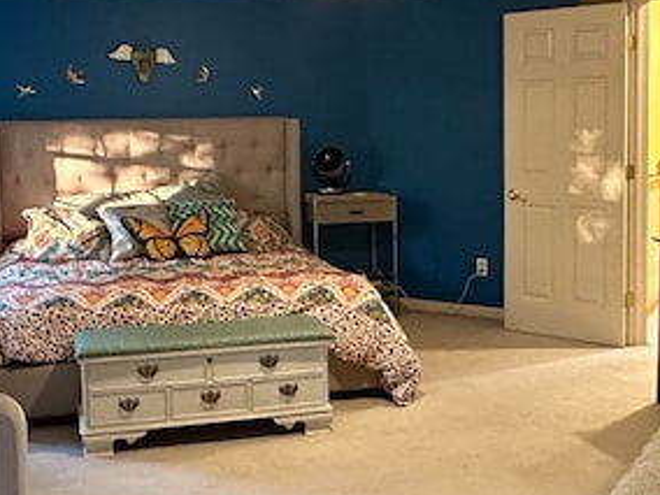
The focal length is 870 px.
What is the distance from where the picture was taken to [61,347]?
3876mm

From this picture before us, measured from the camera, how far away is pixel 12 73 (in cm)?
567

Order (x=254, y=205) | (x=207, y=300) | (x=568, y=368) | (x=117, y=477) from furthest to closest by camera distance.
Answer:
(x=254, y=205)
(x=568, y=368)
(x=207, y=300)
(x=117, y=477)

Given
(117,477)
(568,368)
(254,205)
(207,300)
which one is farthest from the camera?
(254,205)

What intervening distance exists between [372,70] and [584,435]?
3.32 m

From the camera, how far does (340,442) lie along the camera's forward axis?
3826 mm

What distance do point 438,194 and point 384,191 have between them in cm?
40

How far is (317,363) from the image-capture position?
155 inches

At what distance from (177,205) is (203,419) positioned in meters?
1.84

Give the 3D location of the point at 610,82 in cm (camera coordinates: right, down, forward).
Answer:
(164, -98, 524)

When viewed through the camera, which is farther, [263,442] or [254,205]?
[254,205]

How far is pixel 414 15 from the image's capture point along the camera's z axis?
6212 millimetres

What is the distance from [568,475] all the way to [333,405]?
3.91 ft

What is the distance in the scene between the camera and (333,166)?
627cm

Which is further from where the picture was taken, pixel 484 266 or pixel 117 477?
pixel 484 266

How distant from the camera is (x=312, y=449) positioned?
3752mm

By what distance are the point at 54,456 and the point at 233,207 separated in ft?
7.40

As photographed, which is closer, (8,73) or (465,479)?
(465,479)

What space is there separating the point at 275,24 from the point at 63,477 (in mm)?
3798

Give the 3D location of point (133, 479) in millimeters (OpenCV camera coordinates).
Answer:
(-766, 893, 3420)

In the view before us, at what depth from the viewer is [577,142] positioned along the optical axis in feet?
17.9

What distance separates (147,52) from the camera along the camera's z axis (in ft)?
19.4

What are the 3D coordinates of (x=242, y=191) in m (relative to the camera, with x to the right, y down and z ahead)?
(-0.62, -0.40, 6.10)
